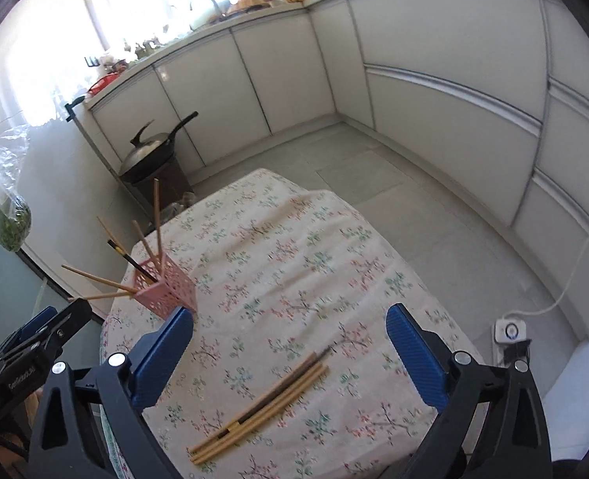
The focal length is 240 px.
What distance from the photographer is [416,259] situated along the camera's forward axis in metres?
0.631

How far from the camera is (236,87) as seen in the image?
1.015 metres

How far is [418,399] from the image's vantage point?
211 millimetres

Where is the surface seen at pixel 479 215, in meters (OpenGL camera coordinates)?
(0.631, 0.081, -0.645)

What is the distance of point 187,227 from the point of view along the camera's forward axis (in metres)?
0.553

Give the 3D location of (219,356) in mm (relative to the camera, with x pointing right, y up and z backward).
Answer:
(-113, -176, -323)

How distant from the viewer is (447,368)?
0.202 feet

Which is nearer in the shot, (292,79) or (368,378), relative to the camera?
(368,378)

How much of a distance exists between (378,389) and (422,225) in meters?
0.602

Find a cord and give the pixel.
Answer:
(561,296)

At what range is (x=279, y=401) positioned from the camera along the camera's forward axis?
0.257 m

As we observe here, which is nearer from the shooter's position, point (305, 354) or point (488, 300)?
point (305, 354)

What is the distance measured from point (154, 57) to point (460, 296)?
1.505m

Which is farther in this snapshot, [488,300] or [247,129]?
[247,129]

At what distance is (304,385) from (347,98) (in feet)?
4.061

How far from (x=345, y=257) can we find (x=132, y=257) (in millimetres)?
561

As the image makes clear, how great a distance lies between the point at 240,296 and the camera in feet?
1.274

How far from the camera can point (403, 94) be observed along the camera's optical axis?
0.675 m
